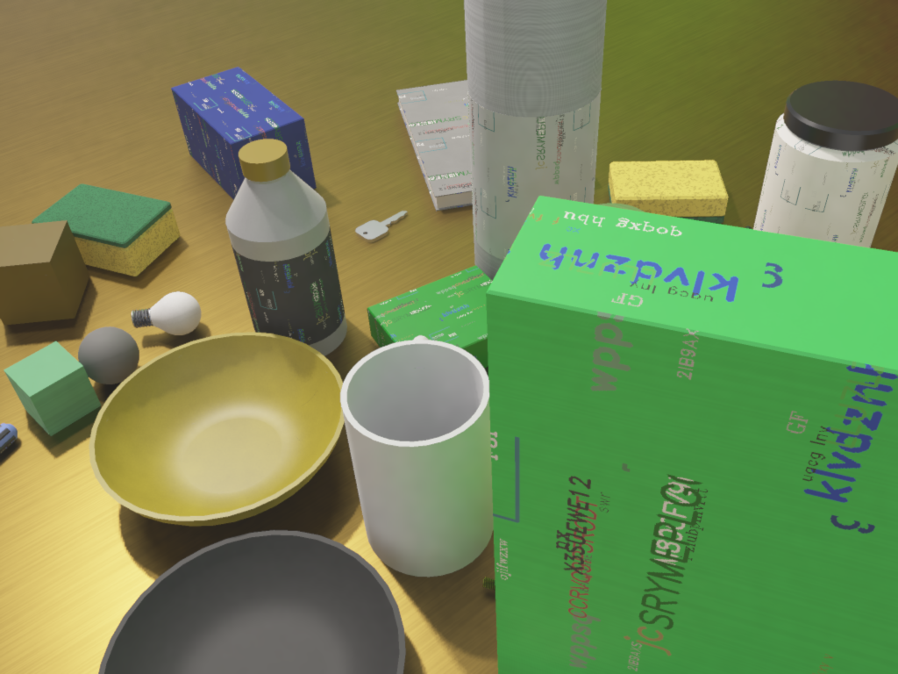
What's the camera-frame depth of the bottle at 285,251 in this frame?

554 mm

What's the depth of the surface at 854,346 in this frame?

225 mm

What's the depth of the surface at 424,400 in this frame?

491 mm

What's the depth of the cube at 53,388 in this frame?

561 mm

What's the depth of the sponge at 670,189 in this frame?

710 mm

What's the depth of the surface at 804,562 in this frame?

275 mm

